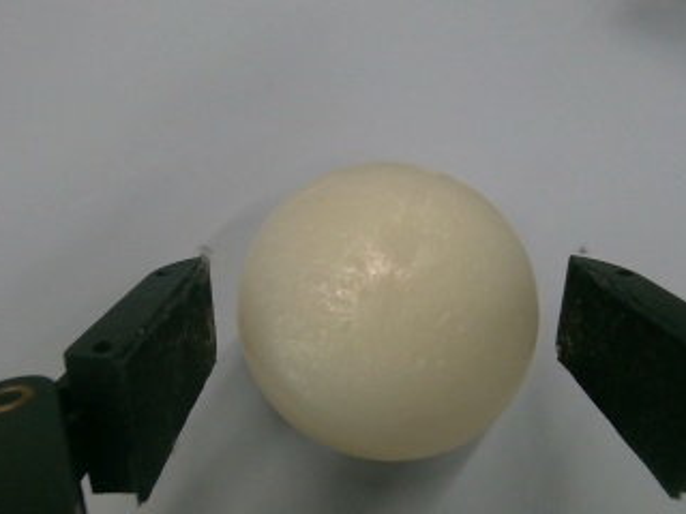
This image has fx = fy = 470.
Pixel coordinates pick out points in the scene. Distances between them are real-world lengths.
Measured point to point, pixel (451,268) and pixel (554,474) are 6 centimetres apart.
The direct distance between pixel (479,378) and pixel (284,412) works out to 4 centimetres.
The camera is separated from pixel (554,474) by 12 centimetres.
From the lens, pixel (258,114) is about 15 centimetres away.
From where the picture was taken, pixel (284,412) is about 9 centimetres away.
The camera is separated from pixel (155,322) by 7 centimetres.
